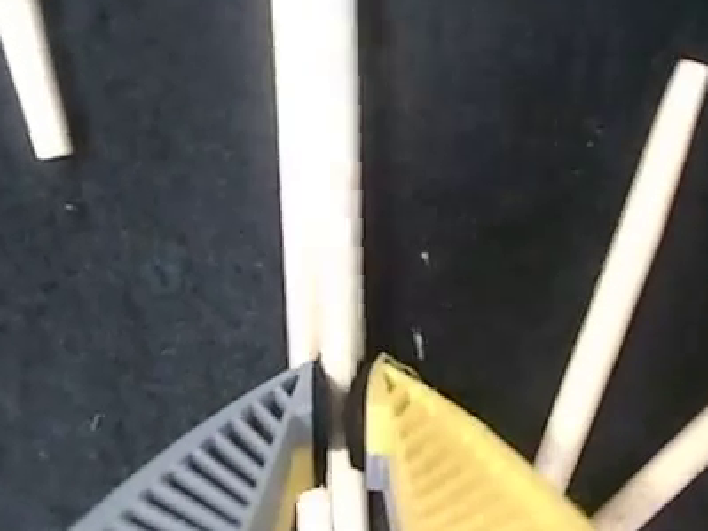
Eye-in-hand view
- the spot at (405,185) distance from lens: 12 cm.
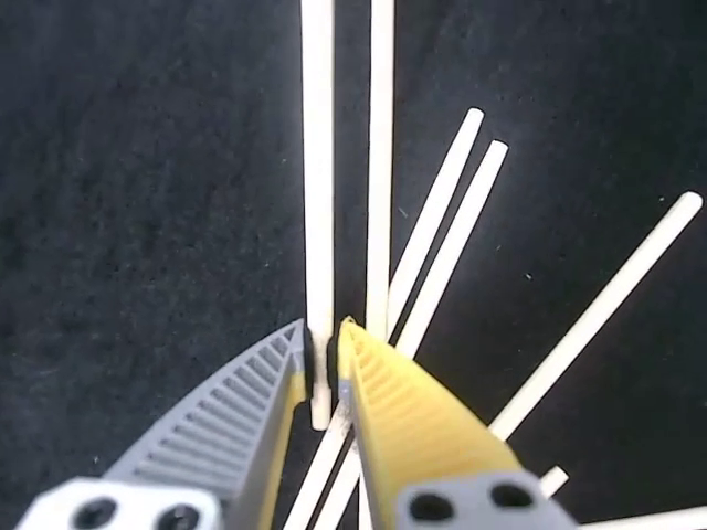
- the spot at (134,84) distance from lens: 13 cm.
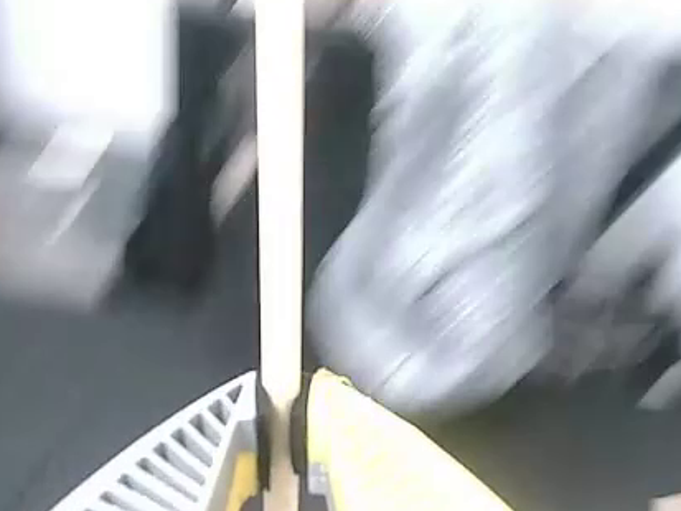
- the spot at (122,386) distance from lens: 49 cm.
